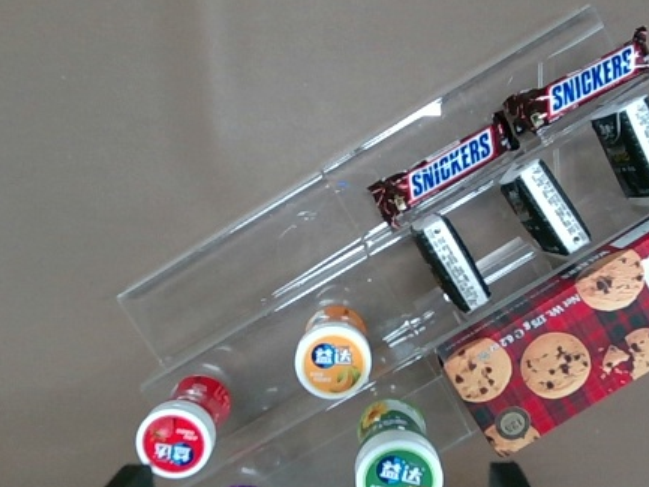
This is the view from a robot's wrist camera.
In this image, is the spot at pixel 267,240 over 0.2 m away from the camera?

yes

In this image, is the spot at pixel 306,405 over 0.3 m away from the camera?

yes

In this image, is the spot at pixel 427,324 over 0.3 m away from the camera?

yes

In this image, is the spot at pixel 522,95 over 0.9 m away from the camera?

no

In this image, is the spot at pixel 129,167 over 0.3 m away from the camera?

yes

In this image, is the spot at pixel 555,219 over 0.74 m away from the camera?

no

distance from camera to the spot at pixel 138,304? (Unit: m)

Close to 0.594 m.

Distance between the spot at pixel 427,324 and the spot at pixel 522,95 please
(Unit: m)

My estimate is 0.231 m.

